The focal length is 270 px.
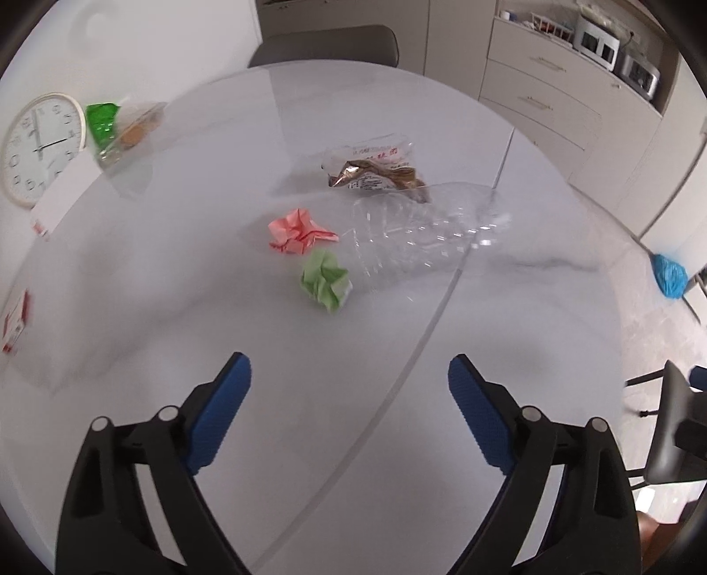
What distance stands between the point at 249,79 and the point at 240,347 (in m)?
0.662

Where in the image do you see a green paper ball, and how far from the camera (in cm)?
(325, 283), 19.5 cm

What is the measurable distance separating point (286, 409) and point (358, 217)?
0.178m

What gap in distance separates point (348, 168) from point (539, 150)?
1.142ft

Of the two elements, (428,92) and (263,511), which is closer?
(263,511)

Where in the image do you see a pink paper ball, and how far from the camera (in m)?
(298, 230), 0.224 m

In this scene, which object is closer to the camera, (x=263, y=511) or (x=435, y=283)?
(x=263, y=511)

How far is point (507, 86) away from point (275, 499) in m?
1.995

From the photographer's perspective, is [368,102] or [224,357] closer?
[224,357]

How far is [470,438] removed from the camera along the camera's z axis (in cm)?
15.8

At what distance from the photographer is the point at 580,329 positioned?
0.187 m

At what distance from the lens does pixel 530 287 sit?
0.692ft

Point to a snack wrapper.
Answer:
[376,170]

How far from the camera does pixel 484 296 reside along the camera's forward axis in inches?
8.23

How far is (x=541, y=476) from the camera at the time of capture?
4.3 centimetres

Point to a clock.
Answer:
(39, 146)

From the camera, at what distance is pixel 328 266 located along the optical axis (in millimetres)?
197

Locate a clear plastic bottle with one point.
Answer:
[420, 234]

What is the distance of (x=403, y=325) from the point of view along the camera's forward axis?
0.660 ft

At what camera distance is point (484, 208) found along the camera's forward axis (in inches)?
10.09

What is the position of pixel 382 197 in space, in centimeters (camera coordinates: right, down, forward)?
(3.5, -9.1, 26.4)

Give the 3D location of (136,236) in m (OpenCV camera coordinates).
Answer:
(-0.268, -0.066, 0.263)
